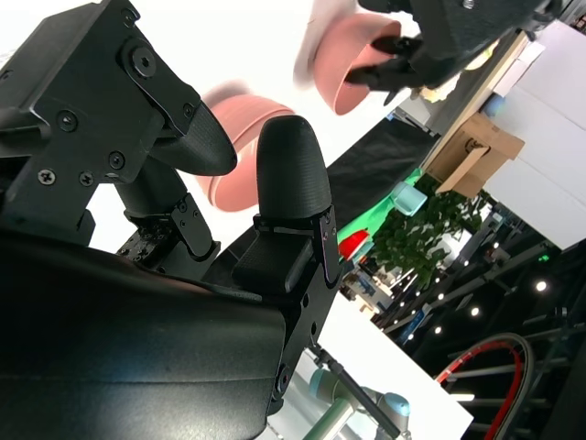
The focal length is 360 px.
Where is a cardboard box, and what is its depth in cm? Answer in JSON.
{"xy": [479, 148], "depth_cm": 187.0}
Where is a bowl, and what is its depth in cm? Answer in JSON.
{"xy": [344, 49], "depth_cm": 36.4}
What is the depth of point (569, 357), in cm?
297.3
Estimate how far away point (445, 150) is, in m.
2.01
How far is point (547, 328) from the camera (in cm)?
344.4
